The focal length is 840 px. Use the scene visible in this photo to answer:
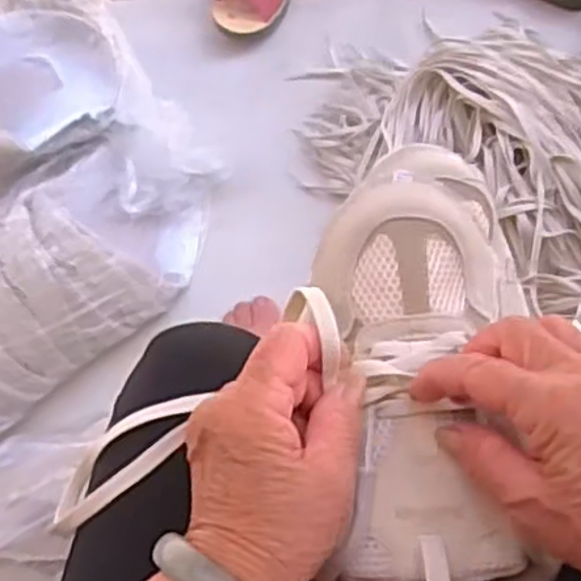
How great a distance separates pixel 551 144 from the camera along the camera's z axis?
79.3cm

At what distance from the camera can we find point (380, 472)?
366 mm

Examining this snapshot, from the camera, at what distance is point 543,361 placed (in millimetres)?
337

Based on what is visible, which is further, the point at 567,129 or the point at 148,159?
the point at 148,159

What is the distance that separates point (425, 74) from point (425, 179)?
1.651 ft

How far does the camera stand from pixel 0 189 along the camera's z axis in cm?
81.9

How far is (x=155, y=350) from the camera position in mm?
452

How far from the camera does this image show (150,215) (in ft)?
2.959

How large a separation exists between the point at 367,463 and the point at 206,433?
0.080 m

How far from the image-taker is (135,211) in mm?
878

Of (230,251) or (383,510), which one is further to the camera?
(230,251)

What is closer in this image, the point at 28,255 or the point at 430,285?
the point at 430,285

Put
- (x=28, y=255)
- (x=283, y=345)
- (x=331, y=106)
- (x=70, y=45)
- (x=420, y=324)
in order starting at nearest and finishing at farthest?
(x=283, y=345)
(x=420, y=324)
(x=28, y=255)
(x=70, y=45)
(x=331, y=106)

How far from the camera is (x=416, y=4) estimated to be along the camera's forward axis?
3.443 ft

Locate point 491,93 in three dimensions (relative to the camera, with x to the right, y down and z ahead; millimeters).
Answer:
(204, -200, 836)

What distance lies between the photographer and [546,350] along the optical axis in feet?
1.107

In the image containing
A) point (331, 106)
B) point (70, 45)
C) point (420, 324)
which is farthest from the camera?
point (331, 106)

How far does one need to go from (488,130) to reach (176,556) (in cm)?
63.0

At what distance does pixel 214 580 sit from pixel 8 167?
603mm

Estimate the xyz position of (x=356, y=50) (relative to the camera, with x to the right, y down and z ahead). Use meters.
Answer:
(0.080, -0.292, 1.014)

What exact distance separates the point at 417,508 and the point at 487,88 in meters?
0.584

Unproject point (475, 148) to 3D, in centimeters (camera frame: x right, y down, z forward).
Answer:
(18.8, -14.4, 83.9)

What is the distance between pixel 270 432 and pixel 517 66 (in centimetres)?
65.6
